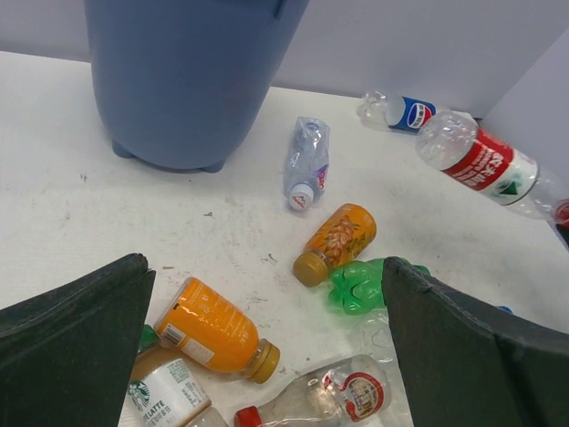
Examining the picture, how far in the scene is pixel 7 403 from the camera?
0.07 meters

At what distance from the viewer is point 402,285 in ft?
0.41

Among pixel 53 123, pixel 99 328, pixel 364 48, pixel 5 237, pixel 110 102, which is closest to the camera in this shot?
pixel 99 328

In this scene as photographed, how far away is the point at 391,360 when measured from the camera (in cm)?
43.8

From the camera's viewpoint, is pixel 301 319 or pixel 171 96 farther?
pixel 301 319

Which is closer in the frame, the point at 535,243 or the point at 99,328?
the point at 99,328

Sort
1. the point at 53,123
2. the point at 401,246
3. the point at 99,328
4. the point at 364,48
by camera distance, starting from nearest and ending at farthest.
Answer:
the point at 99,328, the point at 53,123, the point at 401,246, the point at 364,48

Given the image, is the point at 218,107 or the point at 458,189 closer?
the point at 218,107

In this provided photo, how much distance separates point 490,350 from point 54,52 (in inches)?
26.49

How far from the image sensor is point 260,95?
18.11 inches

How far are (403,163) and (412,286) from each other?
0.62 meters

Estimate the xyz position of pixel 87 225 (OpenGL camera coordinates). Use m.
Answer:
(-0.220, -0.014, -0.433)

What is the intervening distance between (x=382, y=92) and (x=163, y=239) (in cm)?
55.2

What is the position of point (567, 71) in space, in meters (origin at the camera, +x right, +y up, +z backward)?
(0.553, 0.276, -0.773)

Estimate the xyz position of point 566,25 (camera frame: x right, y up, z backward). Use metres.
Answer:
(0.546, 0.364, -0.767)

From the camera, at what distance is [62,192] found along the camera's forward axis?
0.45 m

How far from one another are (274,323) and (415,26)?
56.2 cm

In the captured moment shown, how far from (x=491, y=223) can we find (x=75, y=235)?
2.117 ft

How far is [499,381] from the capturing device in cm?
7.0

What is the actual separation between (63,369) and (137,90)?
1.201ft

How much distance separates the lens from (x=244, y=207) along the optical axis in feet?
1.72

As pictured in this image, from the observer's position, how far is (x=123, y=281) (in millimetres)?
121

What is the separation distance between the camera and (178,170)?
20.65 inches
